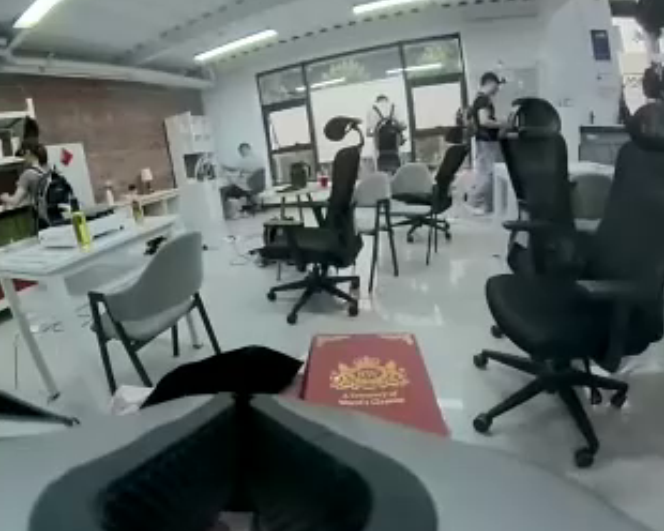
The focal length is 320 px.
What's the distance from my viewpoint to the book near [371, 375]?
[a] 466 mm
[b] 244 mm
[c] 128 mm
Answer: [a] 466 mm
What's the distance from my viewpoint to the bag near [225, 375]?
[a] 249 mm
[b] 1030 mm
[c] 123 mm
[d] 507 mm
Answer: [d] 507 mm
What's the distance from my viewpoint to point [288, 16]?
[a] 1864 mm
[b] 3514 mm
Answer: [b] 3514 mm
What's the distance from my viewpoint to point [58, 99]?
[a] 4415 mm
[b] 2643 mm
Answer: [b] 2643 mm
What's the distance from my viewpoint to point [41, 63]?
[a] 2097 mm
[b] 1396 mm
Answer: [a] 2097 mm
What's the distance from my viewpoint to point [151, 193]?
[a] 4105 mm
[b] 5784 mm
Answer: [a] 4105 mm
